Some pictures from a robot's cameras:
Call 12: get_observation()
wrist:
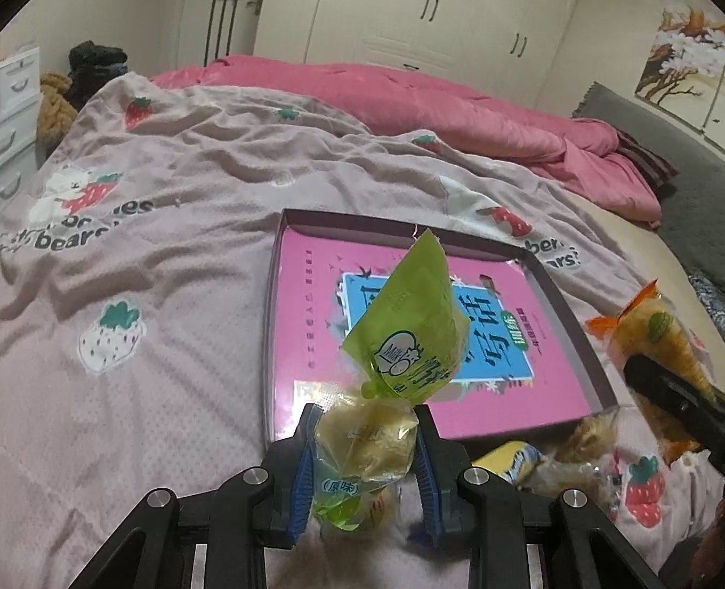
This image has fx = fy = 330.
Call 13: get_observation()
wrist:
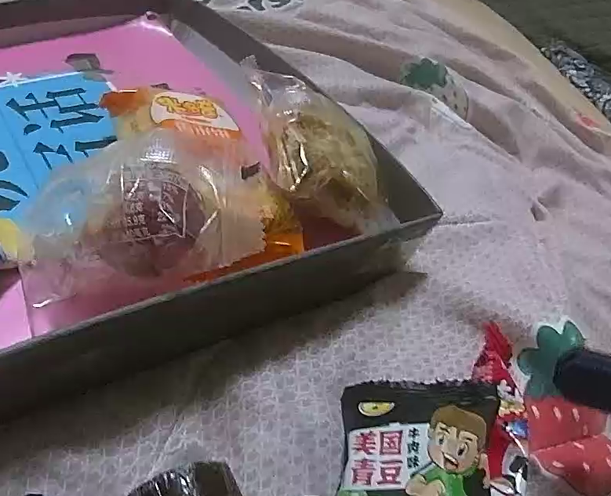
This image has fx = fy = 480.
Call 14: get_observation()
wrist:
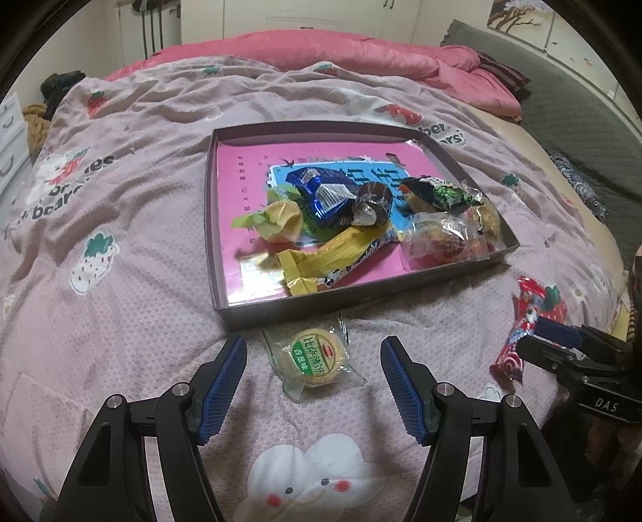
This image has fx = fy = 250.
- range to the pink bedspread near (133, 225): 19.2cm
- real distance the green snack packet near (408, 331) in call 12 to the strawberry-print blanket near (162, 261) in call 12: 24.8cm
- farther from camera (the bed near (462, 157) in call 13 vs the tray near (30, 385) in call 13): The bed
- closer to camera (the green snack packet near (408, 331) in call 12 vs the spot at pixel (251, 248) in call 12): The green snack packet near (408, 331) in call 12
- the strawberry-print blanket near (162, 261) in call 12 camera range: 24.6cm
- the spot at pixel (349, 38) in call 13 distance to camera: 33.1cm
